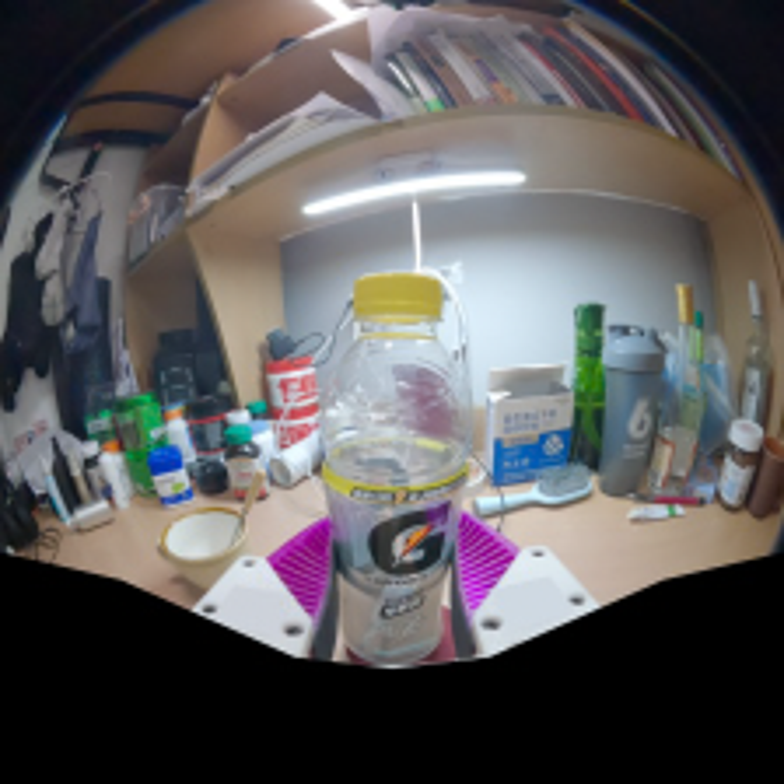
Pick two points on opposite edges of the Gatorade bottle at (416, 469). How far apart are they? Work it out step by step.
Physical span ≈ 4.9 cm
Opposite edges: (323, 469), (467, 469)
Span in the image = 467 − 323 = 144 px
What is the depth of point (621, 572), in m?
0.193
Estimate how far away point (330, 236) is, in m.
0.616
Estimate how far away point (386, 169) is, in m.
0.325
